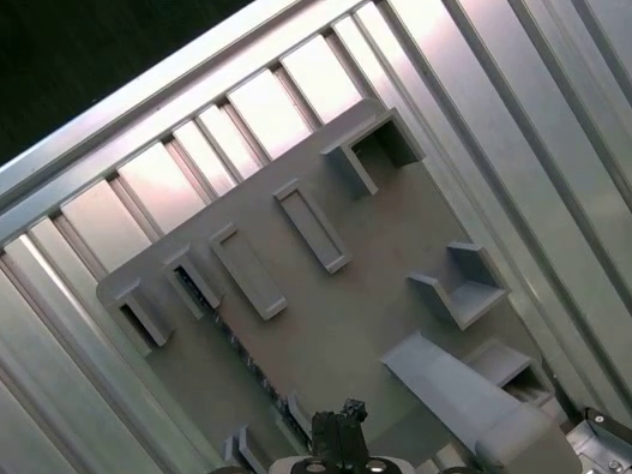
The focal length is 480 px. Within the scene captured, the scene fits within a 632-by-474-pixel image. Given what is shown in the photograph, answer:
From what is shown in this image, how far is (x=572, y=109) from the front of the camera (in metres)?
0.326

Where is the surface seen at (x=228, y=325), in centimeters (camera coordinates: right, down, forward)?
(-5.3, 5.4, 28.9)

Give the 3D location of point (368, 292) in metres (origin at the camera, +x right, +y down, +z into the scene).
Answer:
(0.033, 0.035, 0.303)

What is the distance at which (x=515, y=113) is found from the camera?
0.319 metres

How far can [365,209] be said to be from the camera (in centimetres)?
30.0

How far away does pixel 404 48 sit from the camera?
306mm

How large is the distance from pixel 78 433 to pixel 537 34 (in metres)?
0.391

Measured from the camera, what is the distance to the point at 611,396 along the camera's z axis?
13.56 inches

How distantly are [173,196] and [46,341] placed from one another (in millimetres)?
115

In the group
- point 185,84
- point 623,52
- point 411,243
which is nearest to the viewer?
point 185,84

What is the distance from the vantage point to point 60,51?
994 millimetres

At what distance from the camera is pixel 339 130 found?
0.294 metres

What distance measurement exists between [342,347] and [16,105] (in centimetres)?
100.9

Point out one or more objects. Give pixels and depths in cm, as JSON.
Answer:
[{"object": "ram", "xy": [245, 355], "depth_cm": 28.9}, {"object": "tray", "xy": [343, 315], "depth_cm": 30.1}]

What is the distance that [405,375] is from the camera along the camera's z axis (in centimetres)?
27.5

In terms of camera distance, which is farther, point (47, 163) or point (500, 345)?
point (500, 345)

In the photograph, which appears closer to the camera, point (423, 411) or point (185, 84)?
point (185, 84)

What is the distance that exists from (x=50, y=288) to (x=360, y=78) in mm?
229
